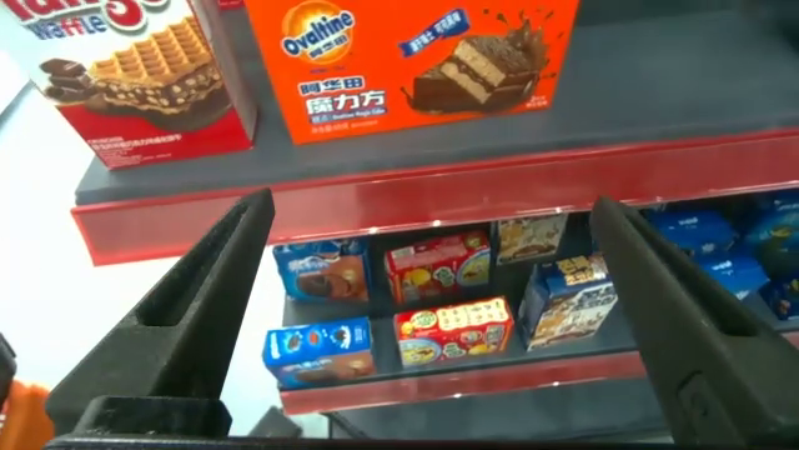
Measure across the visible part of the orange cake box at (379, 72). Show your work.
Physical span ~ 17.4 cm
Opposite edges: (269, 72), (558, 72)
Span in pixels = 558 - 269 = 289 px
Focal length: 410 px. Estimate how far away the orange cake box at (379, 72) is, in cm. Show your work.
Depth = focal length * physical span / span in pixels = 410 * 17.4 / 289 = 24.7 cm
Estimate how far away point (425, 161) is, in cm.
25.6
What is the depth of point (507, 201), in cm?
26.4
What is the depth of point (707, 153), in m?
0.257
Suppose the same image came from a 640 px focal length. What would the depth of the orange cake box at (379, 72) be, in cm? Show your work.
Depth = focal length * physical span / span in pixels = 640 * 17.4 / 289 = 38.5 cm
